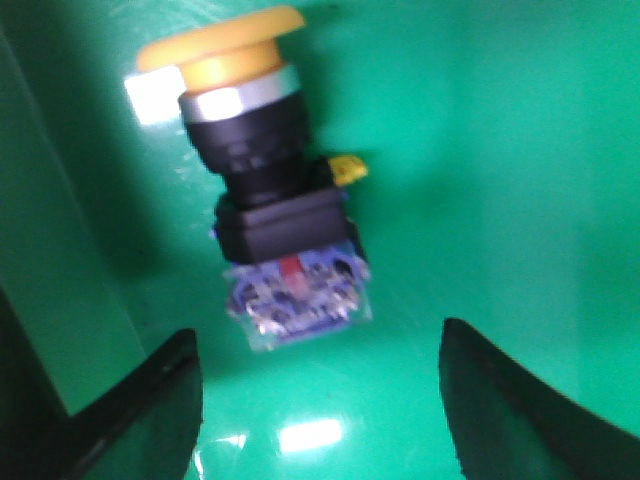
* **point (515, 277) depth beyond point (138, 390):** 8 cm
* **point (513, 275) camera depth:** 16 cm
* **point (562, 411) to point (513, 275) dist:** 9 cm
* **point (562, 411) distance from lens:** 8 cm
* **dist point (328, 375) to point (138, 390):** 9 cm
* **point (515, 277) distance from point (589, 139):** 5 cm
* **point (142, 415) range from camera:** 8 cm
